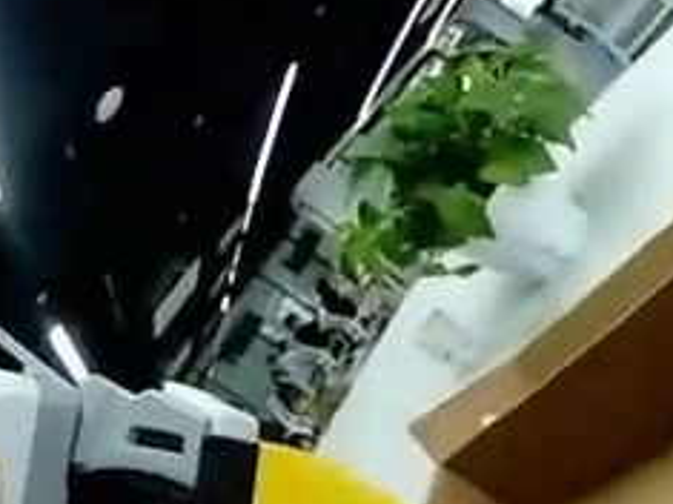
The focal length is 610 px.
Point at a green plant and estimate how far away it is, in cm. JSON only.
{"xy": [479, 124], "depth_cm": 66.1}
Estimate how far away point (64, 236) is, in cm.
332.5
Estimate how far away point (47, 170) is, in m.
2.77
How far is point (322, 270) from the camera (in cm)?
513.0
